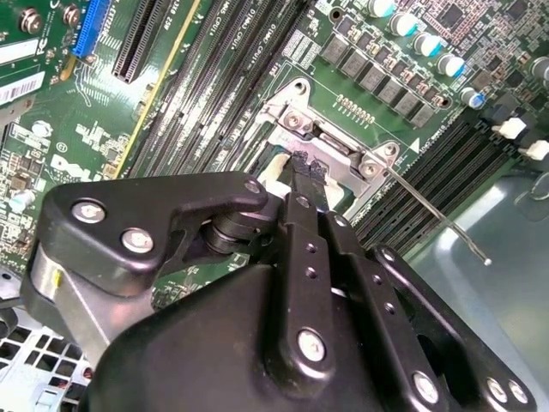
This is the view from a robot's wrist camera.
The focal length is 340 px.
* **Euclidean the surface at (93, 198)–the surface at (78, 62):** 4in
* **the surface at (392, 353) distance to camera:** 3in
* **the surface at (183, 211) vs the surface at (78, 62) closest:** The surface at (183, 211)
* **the surface at (154, 372)-the surface at (322, 275) closer to camera:** The surface at (154, 372)
* **the surface at (183, 211)–the surface at (392, 353) distance:** 2in
* **straight-line distance the surface at (154, 372) to the surface at (322, 275):** 2in
* **estimated depth of the surface at (93, 198):** 3in
